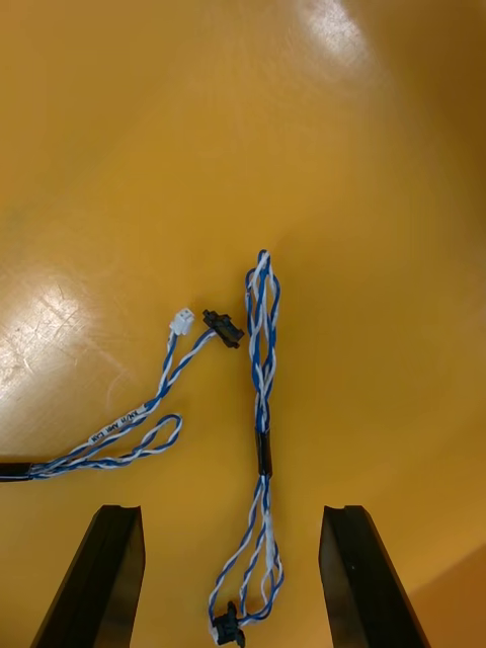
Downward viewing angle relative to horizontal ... 75 deg
